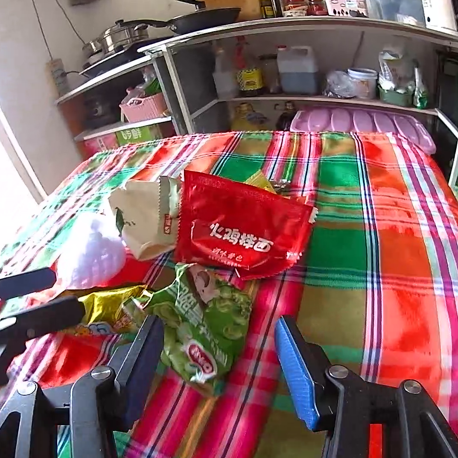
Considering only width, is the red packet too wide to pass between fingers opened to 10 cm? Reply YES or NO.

NO

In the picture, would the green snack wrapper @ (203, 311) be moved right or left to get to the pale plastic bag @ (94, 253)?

left

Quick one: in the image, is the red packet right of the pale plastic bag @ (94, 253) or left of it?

right

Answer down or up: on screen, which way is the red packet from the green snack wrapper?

up

